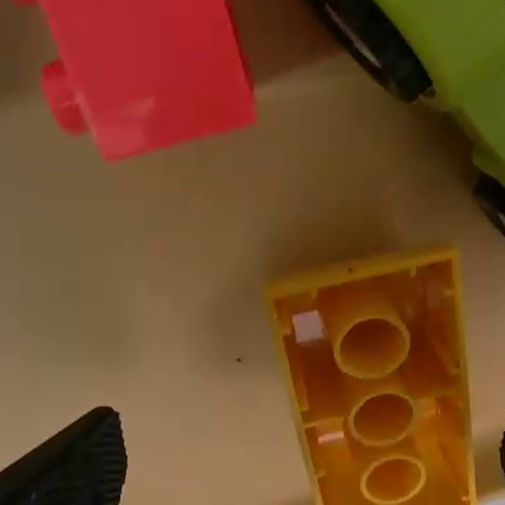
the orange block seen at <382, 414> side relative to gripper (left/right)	Right.
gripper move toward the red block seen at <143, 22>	Left 19 millimeters, up 68 millimeters, back 7 millimeters.
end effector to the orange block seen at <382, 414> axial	8 millimeters.
